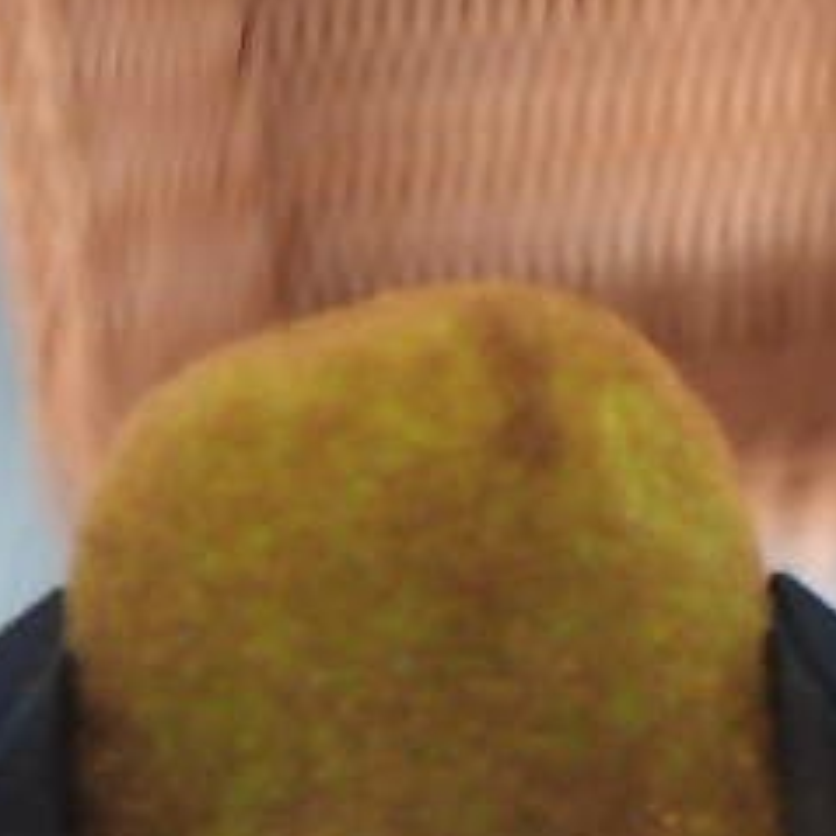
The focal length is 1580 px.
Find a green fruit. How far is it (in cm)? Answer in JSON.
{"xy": [421, 603], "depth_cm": 10.4}
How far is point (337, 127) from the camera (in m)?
0.301
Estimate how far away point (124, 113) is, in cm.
27.1
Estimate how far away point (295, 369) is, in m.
0.112
